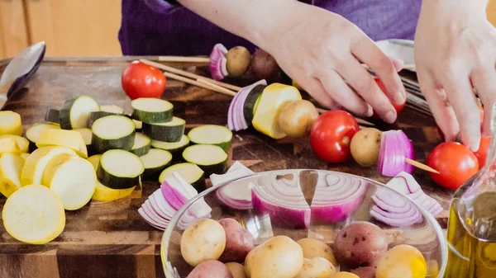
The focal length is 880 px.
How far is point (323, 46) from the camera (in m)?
0.76
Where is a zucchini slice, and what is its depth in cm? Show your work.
Location: (70, 180)
Edges: (54, 157), (87, 203)
Apparent span = √((87 − 54)² + (203 − 157)²) = 57 px
Physical span ≈ 4.2 cm
Distance = focal length × physical span ÷ apparent span = 880 × 4.2 ÷ 57 = 64.8 cm
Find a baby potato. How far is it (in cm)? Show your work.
Location: (202, 242)
Edges: (184, 259), (220, 224)
Apparent span = √((220 − 184)² + (259 − 224)²) = 50 px
Physical span ≈ 3.0 cm
Distance = focal length × physical span ÷ apparent span = 880 × 3.0 ÷ 50 = 52.8 cm
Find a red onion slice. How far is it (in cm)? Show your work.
Location: (336, 198)
Edges: (312, 218), (360, 180)
Apparent span = √((360 − 312)² + (218 − 180)²) = 61 px
Physical span ≈ 4.1 cm
Distance = focal length × physical span ÷ apparent span = 880 × 4.1 ÷ 61 = 59.1 cm
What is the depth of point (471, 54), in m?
0.70
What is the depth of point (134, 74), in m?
0.81
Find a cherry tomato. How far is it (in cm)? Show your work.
Location: (452, 164)
Edges: (427, 163), (478, 165)
Apparent span = √((478 − 427)² + (165 − 163)²) = 51 px
Physical span ≈ 3.9 cm
Distance = focal length × physical span ÷ apparent span = 880 × 3.9 ÷ 51 = 67.3 cm
